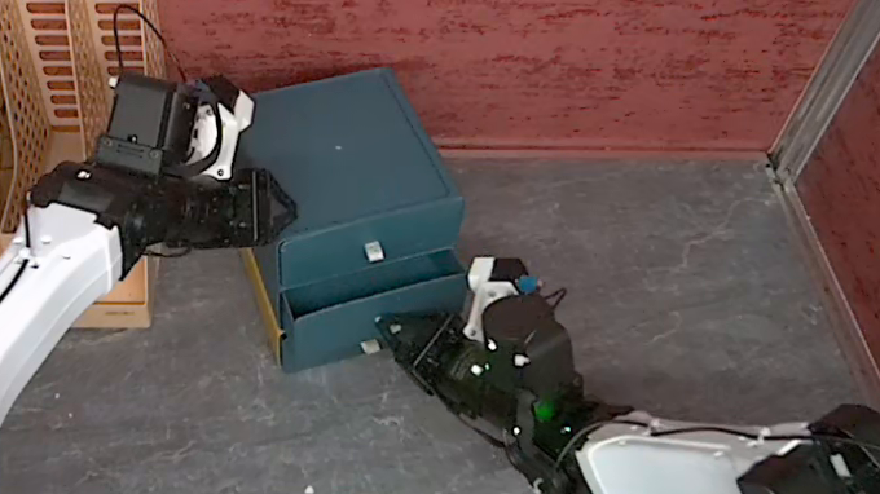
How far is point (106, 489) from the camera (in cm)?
93.9
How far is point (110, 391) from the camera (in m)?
1.01
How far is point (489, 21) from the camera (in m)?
1.12
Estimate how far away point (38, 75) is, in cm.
116.8
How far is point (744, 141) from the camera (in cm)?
126.8
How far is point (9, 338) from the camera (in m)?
0.54
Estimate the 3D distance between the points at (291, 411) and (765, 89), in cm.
73.7
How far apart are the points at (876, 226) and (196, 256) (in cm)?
79.9
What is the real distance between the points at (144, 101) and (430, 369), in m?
0.35
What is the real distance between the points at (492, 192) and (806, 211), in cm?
43.4
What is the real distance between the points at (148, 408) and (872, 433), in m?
0.69
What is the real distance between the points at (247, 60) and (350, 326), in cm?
41.4
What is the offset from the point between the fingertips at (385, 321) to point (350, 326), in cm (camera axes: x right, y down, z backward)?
-3.6, 0.3, 2.1
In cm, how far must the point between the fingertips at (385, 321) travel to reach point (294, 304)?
9.3
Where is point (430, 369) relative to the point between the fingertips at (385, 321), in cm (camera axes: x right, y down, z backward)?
3.2, 3.5, 9.5
